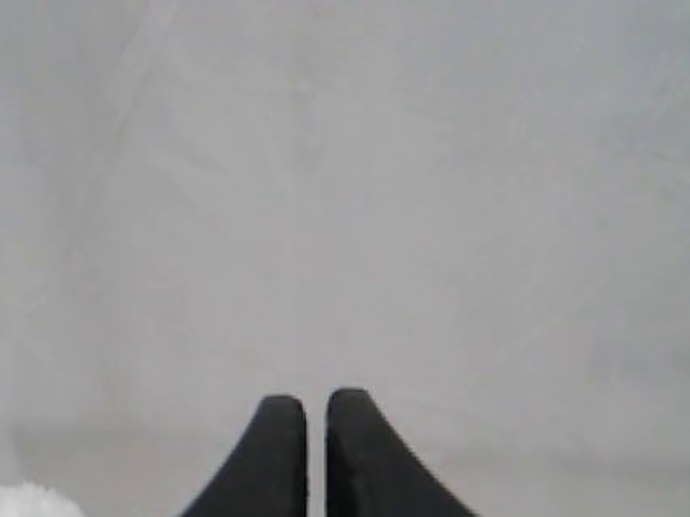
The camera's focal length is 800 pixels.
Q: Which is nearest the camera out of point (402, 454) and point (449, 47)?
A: point (402, 454)
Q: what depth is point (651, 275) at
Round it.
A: 27 inches
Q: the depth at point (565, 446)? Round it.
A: 28 inches
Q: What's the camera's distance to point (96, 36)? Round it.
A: 28 inches
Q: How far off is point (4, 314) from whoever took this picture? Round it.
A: 29 inches
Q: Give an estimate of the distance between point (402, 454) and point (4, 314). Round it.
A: 28 inches
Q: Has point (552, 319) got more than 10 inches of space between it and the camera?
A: yes
